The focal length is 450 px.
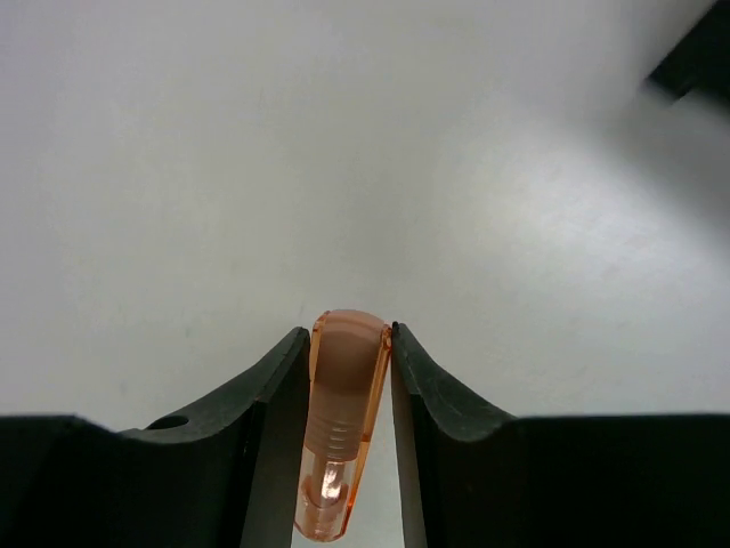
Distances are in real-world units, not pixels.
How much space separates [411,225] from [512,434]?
0.700ft

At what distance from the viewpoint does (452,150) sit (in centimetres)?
24.0

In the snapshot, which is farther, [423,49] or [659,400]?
[423,49]

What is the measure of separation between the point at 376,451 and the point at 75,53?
305mm

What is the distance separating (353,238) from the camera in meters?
0.25

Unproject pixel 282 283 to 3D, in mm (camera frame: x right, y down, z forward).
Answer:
(-48, 4, 253)

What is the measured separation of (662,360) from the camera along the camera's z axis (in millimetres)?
219

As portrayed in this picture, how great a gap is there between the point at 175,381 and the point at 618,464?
0.884 feet

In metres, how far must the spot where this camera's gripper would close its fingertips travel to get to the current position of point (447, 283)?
0.10

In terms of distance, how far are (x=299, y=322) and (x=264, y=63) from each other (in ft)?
0.50

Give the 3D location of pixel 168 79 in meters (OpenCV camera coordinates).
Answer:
(-0.121, -0.120, 0.271)

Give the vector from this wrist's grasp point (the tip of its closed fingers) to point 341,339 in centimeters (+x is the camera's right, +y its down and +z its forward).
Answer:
(-0.3, 0.2, 0.1)

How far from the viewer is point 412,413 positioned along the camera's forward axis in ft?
0.26

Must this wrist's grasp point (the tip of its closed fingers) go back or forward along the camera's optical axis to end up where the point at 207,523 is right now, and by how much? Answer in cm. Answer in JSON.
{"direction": "back", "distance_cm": 9.3}

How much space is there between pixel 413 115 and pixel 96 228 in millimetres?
203

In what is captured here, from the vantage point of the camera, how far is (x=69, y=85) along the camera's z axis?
0.926ft

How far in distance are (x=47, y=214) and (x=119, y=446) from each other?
309 millimetres

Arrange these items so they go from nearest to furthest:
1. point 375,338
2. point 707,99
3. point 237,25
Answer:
1. point 375,338
2. point 707,99
3. point 237,25

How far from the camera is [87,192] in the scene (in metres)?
0.28

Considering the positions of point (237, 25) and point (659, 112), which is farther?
point (237, 25)

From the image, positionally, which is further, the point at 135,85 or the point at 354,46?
the point at 135,85

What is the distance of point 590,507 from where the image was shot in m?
0.03

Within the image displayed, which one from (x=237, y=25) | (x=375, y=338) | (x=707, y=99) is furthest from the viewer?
(x=237, y=25)

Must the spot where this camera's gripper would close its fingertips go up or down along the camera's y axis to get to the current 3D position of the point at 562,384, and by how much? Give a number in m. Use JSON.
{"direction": "down", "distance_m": 0.035}

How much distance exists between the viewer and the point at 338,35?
254 mm

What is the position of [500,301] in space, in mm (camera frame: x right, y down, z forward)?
(69, 13, 233)

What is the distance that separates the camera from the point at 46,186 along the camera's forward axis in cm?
28.3
